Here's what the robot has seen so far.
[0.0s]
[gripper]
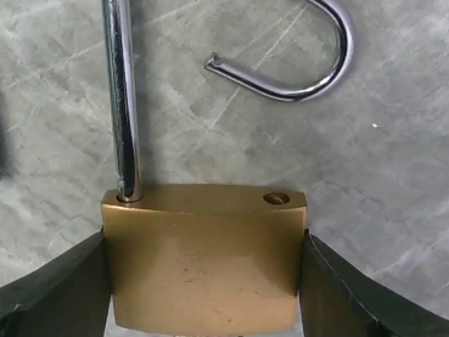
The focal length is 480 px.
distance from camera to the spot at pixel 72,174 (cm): 14
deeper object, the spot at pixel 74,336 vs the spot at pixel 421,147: spot at pixel 421,147
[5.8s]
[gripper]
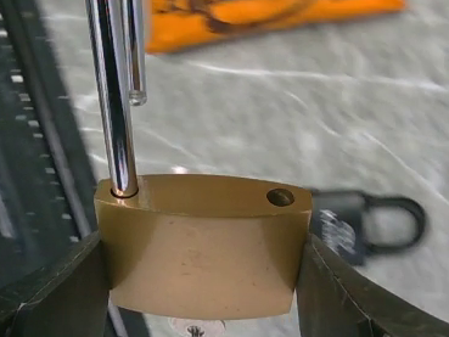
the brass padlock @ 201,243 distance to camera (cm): 12
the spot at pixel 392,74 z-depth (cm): 31
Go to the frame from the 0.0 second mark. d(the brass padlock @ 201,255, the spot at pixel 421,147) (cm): 7
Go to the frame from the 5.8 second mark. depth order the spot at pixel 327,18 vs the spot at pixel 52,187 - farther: spot at pixel 52,187
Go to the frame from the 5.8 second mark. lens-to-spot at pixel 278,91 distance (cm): 34
